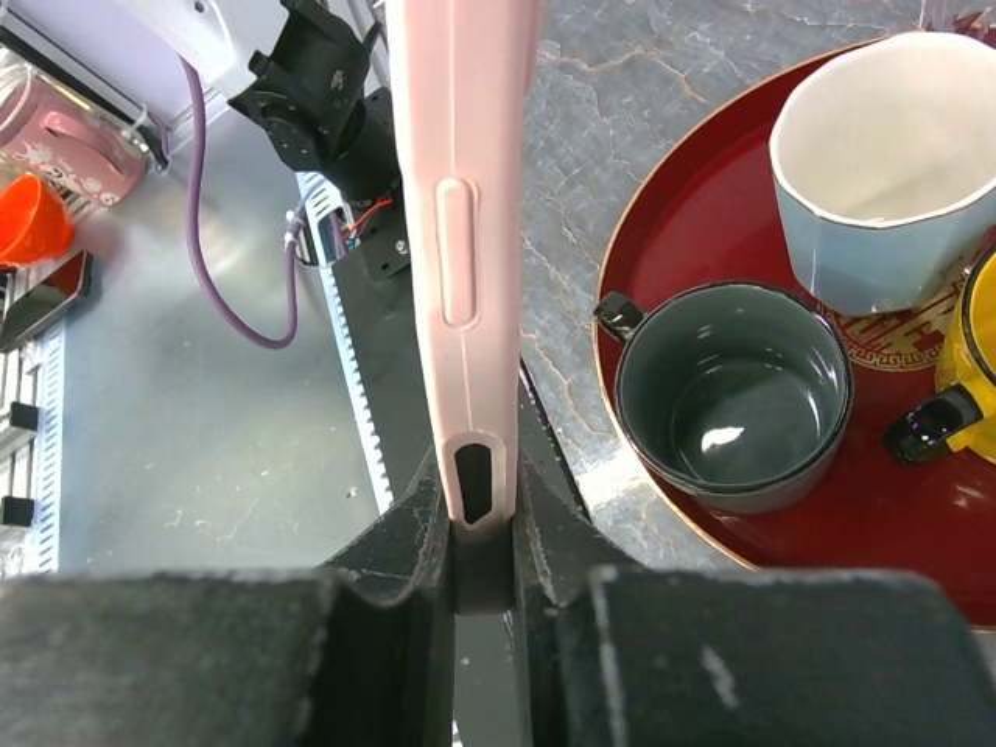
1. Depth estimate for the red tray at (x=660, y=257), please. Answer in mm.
367 millimetres
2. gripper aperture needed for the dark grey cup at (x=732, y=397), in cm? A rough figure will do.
9 centimetres
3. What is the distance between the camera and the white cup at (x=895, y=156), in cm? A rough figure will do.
23 centimetres
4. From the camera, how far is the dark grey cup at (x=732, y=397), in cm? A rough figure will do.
31 centimetres
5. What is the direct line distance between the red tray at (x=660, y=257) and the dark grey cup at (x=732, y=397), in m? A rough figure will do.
0.10 metres
